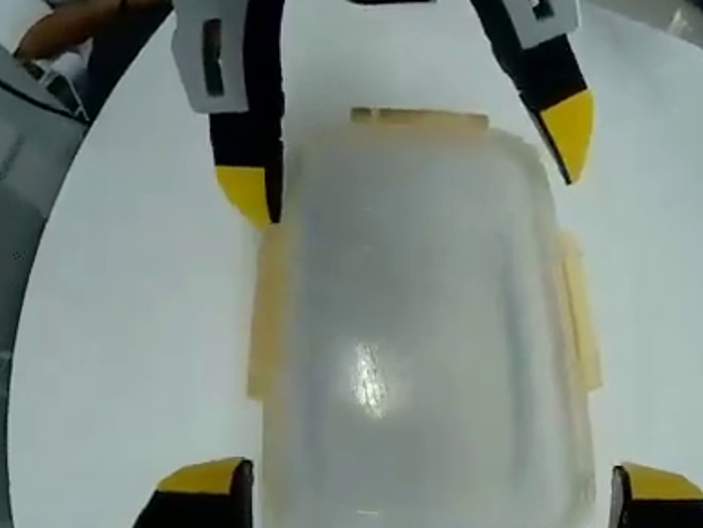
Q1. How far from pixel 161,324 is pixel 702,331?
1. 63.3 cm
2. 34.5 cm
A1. 2. 34.5 cm

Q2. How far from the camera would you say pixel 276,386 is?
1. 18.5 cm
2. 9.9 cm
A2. 1. 18.5 cm

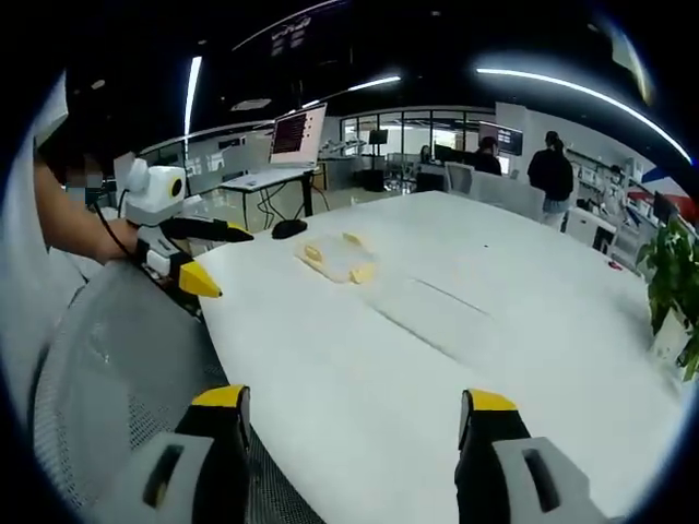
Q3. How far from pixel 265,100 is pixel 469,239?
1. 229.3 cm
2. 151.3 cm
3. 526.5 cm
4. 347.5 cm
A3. 3. 526.5 cm

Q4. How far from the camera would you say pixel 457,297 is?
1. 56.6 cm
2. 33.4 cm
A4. 2. 33.4 cm

